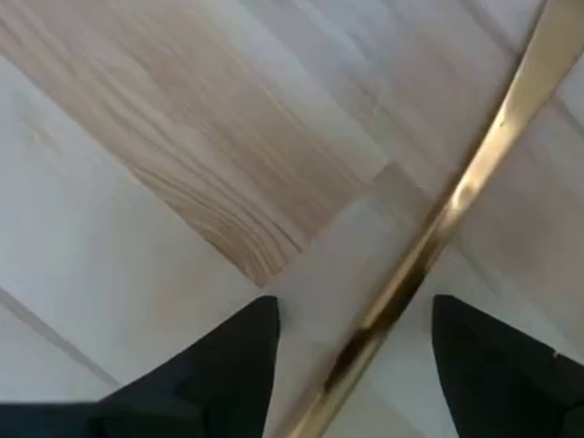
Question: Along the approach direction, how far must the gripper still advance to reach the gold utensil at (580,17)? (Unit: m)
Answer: 0.013 metres

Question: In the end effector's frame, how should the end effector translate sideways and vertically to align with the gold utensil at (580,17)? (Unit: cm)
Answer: 4.9 centimetres right; 6.8 centimetres up

